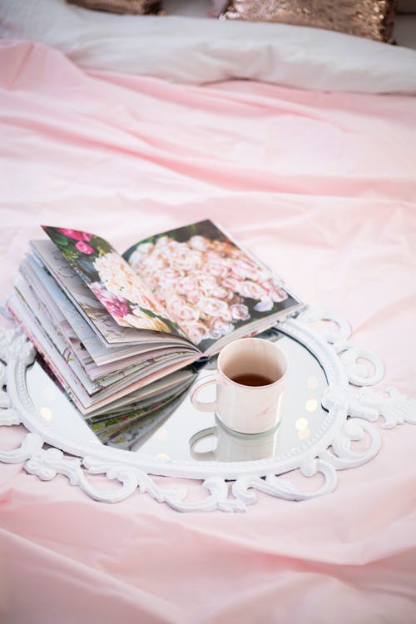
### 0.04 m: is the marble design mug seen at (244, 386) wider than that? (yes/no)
Yes

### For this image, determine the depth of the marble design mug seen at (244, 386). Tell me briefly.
The distance between the lens and the marble design mug seen at (244, 386) is 1.017 m.

